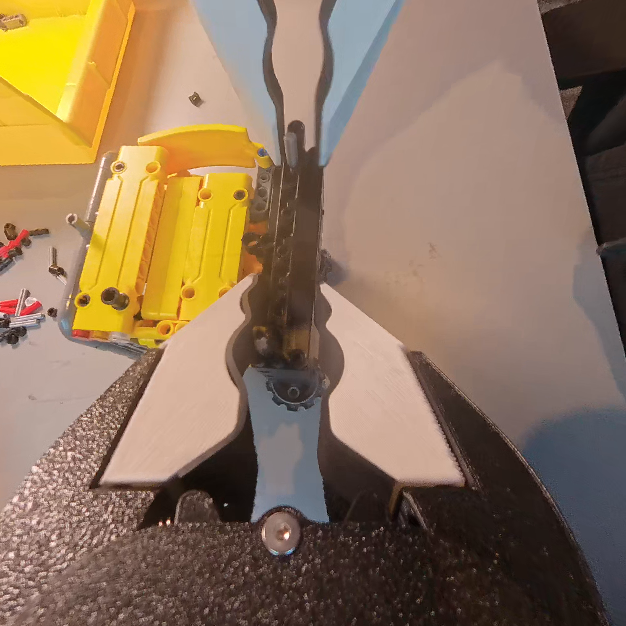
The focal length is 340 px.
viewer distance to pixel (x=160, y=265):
14.5 cm
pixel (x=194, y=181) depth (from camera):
15.8 cm
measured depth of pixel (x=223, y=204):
15.3 cm
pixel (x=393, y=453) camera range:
6.9 cm
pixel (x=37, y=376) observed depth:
24.4 cm
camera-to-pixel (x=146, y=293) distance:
14.1 cm
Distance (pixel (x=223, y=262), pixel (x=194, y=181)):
4.6 cm
